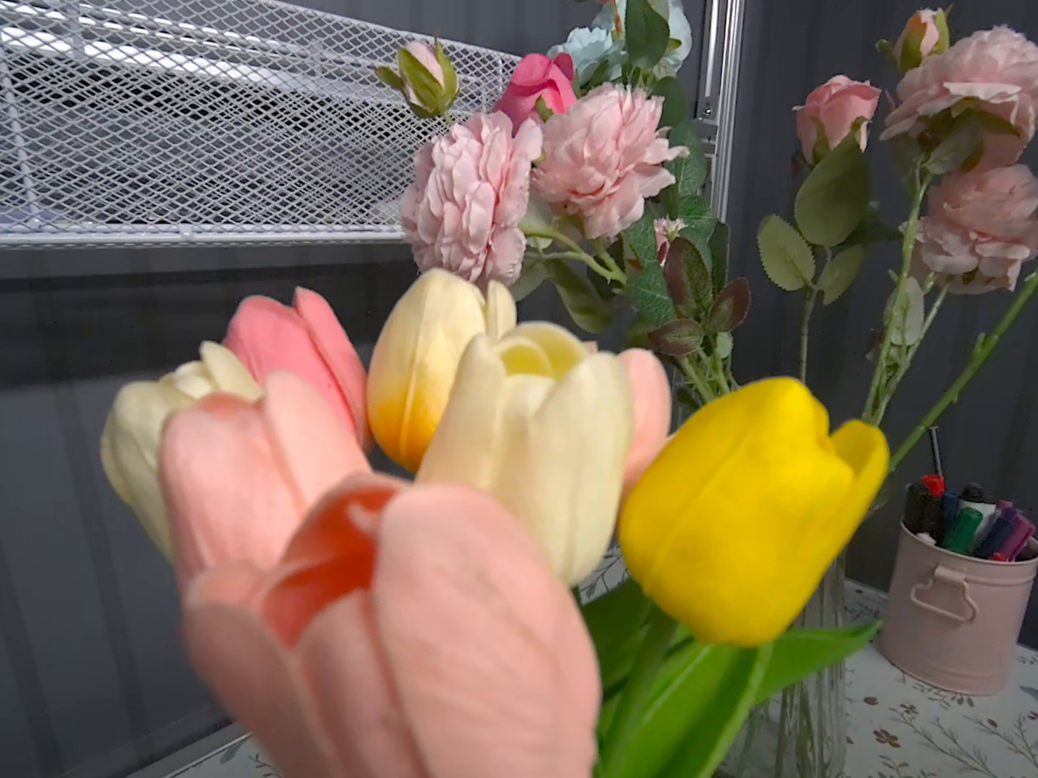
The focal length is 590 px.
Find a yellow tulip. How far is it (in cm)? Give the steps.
Pixel: (749, 502)
Edge pixels: (672, 616), (817, 401)
Apparent size = sqrt((817 - 672)**2 + (616 - 401)**2) = 259 px
True size ~ 4.1 cm
Distance = focal length * true size / apparent size = 590 * 4.1 / 259 = 9.3 cm
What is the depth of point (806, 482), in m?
0.092
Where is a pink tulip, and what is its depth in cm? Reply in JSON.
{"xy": [294, 339], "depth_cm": 13.9}
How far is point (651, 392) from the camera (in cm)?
12.7
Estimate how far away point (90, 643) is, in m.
0.415
